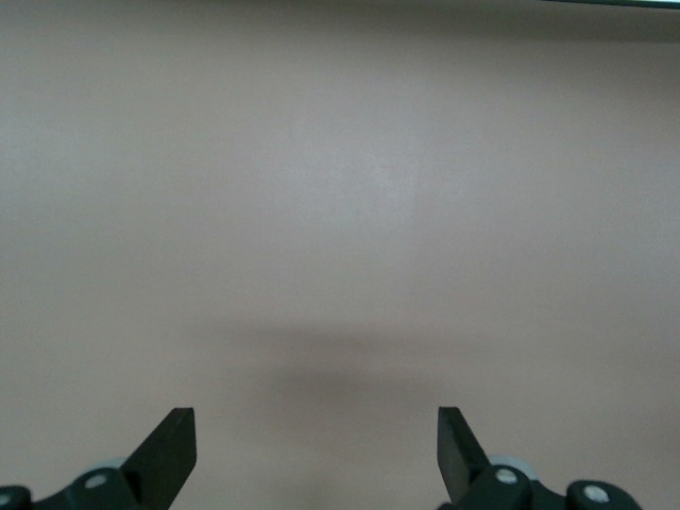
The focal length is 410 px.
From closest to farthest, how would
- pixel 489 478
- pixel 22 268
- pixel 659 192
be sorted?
pixel 489 478 < pixel 659 192 < pixel 22 268

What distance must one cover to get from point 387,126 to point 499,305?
309mm

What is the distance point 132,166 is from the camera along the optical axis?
2.044ft

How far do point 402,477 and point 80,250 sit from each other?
1.994ft

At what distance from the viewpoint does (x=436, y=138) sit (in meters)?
0.597

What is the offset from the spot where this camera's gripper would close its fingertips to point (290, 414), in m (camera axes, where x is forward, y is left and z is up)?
(0.465, 0.071, -0.176)

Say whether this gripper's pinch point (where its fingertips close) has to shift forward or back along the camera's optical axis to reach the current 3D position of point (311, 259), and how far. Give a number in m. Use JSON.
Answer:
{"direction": "forward", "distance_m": 0.452}

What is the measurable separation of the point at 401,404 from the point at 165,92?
58.7 centimetres

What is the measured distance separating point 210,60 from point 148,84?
10.3 centimetres

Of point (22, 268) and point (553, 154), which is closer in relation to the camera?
point (553, 154)

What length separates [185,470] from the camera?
143 millimetres

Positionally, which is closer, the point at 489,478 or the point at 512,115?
the point at 489,478

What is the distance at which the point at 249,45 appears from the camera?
0.603 m

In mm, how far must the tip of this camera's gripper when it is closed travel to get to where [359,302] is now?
452

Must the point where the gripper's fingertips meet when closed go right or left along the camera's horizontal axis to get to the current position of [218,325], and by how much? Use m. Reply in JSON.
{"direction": "left", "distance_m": 0.181}

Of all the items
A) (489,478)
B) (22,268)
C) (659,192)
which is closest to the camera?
(489,478)

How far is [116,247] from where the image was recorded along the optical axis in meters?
0.631

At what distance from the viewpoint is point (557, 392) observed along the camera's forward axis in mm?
605

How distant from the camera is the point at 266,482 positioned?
0.637m

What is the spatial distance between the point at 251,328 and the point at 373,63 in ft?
1.420

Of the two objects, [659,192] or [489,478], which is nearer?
[489,478]

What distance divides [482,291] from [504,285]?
0.105ft

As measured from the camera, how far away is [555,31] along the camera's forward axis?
578 mm

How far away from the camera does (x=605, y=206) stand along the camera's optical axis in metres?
0.589

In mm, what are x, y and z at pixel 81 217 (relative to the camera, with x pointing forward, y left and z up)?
(632, 405, 66)

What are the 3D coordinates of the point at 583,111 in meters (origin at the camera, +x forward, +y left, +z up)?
(0.583, -0.343, 0.212)

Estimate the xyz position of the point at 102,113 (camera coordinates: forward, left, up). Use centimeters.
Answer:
(62.1, 36.6, 22.3)
